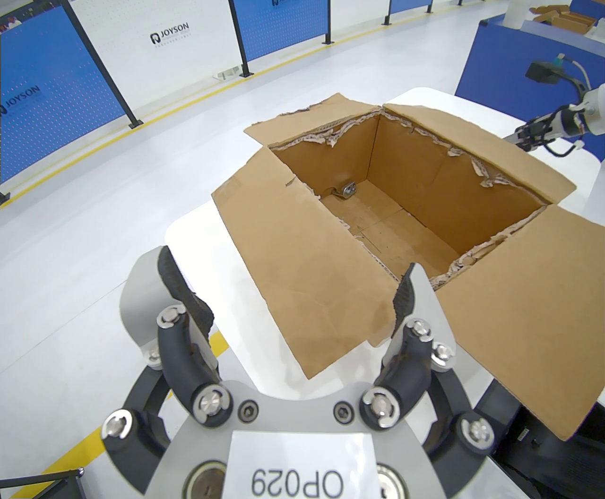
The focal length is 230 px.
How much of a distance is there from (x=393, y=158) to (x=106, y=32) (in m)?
2.718

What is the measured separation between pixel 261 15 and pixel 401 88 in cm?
176.7

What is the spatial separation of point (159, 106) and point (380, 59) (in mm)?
2591

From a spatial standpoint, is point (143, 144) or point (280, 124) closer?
point (280, 124)

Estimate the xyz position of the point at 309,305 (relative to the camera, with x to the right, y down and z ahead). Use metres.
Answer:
(0.016, 0.051, 0.225)

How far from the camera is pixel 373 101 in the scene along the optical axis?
6.481ft

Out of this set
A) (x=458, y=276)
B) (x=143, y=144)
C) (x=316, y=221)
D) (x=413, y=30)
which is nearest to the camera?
(x=458, y=276)

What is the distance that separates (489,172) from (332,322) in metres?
0.312

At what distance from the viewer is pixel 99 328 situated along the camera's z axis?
1.045 m

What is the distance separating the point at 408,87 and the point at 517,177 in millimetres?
2508

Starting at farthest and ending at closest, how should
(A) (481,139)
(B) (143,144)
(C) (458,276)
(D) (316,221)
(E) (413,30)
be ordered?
(E) (413,30) → (B) (143,144) → (A) (481,139) → (D) (316,221) → (C) (458,276)

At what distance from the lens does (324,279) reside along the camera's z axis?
23.0 cm

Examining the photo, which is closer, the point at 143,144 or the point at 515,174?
the point at 515,174

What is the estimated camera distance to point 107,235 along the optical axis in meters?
1.376

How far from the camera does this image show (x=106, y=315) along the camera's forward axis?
1078mm

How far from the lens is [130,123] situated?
2208 millimetres

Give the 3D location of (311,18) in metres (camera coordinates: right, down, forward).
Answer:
(0.237, -3.047, 2.735)

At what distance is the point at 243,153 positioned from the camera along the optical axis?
1710mm

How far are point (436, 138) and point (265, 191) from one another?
286mm

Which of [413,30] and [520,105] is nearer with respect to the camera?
[520,105]

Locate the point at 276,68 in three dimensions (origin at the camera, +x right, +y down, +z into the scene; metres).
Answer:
(-0.208, -2.255, 2.668)

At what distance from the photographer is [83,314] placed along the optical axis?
42.93 inches

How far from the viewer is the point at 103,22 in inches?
63.40
